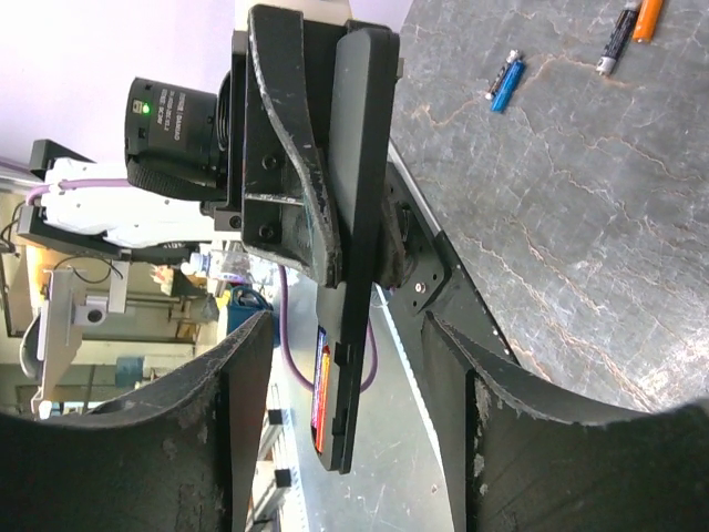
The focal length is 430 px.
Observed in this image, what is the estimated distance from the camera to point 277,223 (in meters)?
0.190

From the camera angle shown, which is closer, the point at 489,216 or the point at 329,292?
the point at 329,292

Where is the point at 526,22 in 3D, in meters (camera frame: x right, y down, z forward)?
(0.147, -0.206, 0.362)

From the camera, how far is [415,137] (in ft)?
1.627

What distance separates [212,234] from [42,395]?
1.284 ft

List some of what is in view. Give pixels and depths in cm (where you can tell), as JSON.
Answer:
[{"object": "orange battery", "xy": [648, 14]}, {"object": "red battery", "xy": [322, 391], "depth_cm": 15.8}, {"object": "blue battery", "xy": [506, 79], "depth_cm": 36.1}]

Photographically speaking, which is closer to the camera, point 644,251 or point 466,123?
point 644,251

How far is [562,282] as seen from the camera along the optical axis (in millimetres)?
303

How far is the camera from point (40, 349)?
0.583m

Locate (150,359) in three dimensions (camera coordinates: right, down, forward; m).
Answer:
(-2.464, 1.132, 5.242)

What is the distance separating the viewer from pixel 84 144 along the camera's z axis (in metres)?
0.651

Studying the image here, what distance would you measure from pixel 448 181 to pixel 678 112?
8.18 inches

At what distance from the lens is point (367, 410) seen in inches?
20.29

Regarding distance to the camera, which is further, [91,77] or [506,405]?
[91,77]

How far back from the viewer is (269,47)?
169 millimetres

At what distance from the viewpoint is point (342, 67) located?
13.3 cm

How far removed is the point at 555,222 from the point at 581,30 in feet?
0.463

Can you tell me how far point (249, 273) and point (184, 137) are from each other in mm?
575
